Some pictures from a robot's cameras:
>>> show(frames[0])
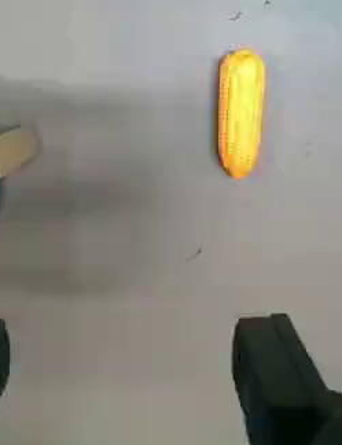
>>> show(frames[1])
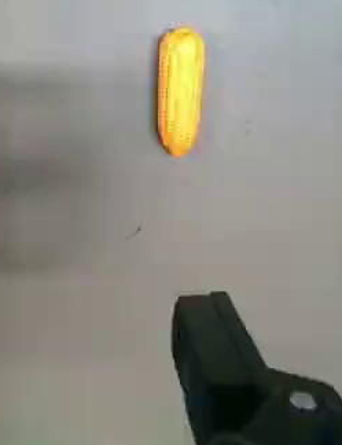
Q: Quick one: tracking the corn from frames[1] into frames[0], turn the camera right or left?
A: right
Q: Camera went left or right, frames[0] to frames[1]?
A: right
